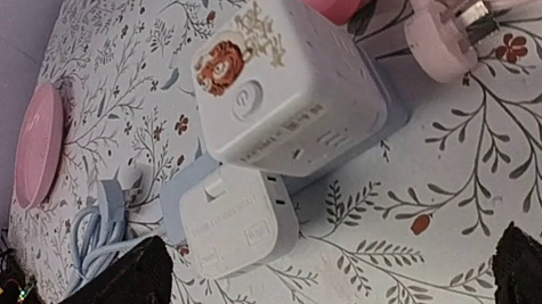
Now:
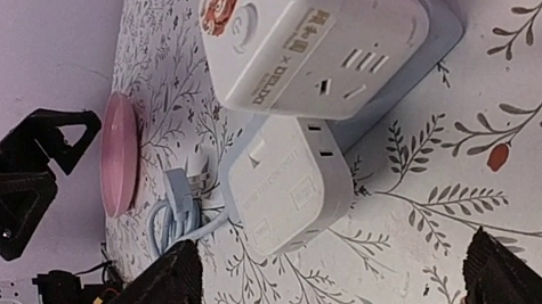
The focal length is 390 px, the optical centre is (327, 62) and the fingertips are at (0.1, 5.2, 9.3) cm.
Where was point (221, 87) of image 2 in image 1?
[213, 140]
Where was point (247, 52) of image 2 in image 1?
[247, 122]
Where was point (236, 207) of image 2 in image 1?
[184, 232]
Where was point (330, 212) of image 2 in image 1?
[277, 251]
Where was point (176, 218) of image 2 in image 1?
[104, 225]
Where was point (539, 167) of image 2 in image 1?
[452, 237]
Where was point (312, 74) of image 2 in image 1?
[293, 145]
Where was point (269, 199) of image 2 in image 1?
[221, 232]
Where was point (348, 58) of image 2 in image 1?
[322, 136]
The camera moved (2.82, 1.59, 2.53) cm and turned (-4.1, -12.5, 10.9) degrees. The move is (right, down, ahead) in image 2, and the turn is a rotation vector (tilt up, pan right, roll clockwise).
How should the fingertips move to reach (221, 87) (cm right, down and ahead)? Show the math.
Match in image 1: (213, 140)
Lens distortion: small
Corrected for the turn = (213, 140) rotated by (4.1, 12.5, -10.9) degrees = (315, 121)
Disparity in x = 315 − 221 = 94 px
Pixels from centre = 315 − 327 = -12 px
Depth = (focal length × move right − pixels from centre × move ahead) ÷ disparity = (390 × 2.82 − (-12) × 2.53) ÷ 94 = (1099.8 − (-30.36)) ÷ 94 = 1130.16 ÷ 94 = 12.0 cm
Right of the camera = (x − centre x) × depth ÷ focal length = (221 − 327) × 12.0 ÷ 390 = -3.3 cm
Down from the camera = (y − centre y) × depth ÷ focal length = (87 − 62) × 12.0 ÷ 390 = 0.8 cm
Offset = (right, down, depth) − fingertips = (-3.3, 0.8, 12.0) − (0.1, 5.2, 9.3) = (-3.4, -4.4, 2.7) cm
Between the fingers? no
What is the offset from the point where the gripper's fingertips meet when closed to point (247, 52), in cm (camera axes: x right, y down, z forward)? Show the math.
Match in image 1: (247, 122)
Lens distortion: small
Corrected for the turn = (247, 122) rotated by (4.1, 12.5, -10.9) degrees = (343, 99)
Disparity in x = 343 − 247 = 96 px
Pixels from centre = 343 − 327 = 16 px
Depth = (focal length × move right − pixels from centre × move ahead) ÷ disparity = (390 × 2.82 − 16 × 2.53) ÷ 96 = (1099.8 − 40.48) ÷ 96 = 1059.32 ÷ 96 = 11.0 cm
Right of the camera = (x − centre x) × depth ÷ focal length = (247 − 327) × 11.0 ÷ 390 = -2.3 cm
Down from the camera = (y − centre y) × depth ÷ focal length = (52 − 62) × 11.0 ÷ 390 = -0.3 cm
Offset = (right, down, depth) − fingertips = (-2.3, -0.3, 11.0) − (0.1, 5.2, 9.3) = (-2.4, -5.5, 1.7) cm
Between the fingers? no
